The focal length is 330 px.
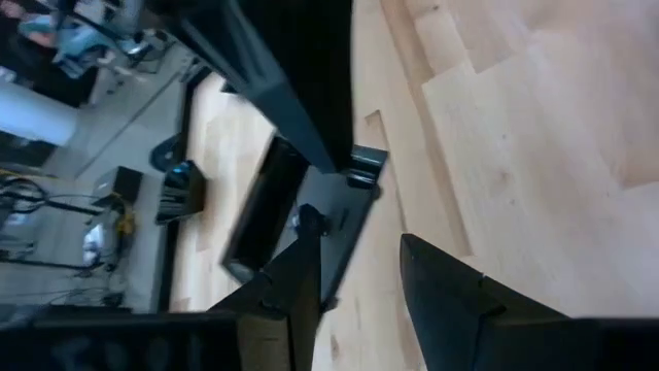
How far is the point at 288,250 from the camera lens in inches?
3.50

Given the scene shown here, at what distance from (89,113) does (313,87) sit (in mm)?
6205

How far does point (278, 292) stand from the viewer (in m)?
0.07

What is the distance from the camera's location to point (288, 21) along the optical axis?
9.2cm

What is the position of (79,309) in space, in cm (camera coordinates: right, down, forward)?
(-161.6, 77.4, 210.9)

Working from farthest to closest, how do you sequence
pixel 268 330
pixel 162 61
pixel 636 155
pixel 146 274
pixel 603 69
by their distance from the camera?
pixel 162 61
pixel 146 274
pixel 603 69
pixel 636 155
pixel 268 330

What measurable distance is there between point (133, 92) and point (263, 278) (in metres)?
4.62

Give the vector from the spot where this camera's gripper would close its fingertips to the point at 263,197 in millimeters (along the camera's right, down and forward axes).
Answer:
(-38, -15, 27)

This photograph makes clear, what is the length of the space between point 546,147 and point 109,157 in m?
4.38

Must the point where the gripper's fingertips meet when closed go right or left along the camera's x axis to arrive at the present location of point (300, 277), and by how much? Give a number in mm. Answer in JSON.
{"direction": "left", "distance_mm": 17}

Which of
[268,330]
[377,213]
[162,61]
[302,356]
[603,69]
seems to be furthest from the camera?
[162,61]

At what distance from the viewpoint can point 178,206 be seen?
473 millimetres

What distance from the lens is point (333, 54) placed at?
10.4 centimetres

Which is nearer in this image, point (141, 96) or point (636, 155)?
point (636, 155)

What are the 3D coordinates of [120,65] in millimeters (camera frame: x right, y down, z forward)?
(-2801, -1629, 4373)

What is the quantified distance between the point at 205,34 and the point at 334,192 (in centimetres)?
6.4

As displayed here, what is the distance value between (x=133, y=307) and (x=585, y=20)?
2.86m

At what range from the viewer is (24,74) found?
4.31 m

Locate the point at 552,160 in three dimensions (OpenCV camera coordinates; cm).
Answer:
(14.0, -1.8, 21.0)

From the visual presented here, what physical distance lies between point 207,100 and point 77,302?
9.205ft

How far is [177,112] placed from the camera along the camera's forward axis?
23.79 inches

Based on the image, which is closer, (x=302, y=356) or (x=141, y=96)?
(x=302, y=356)

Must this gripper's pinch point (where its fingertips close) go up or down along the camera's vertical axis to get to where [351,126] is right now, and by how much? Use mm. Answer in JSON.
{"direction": "up", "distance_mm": 40}

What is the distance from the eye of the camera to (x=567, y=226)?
0.19 meters

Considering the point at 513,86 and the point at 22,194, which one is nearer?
the point at 513,86

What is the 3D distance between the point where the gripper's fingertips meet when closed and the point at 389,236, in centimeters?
16.5

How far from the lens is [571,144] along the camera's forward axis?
20.5cm
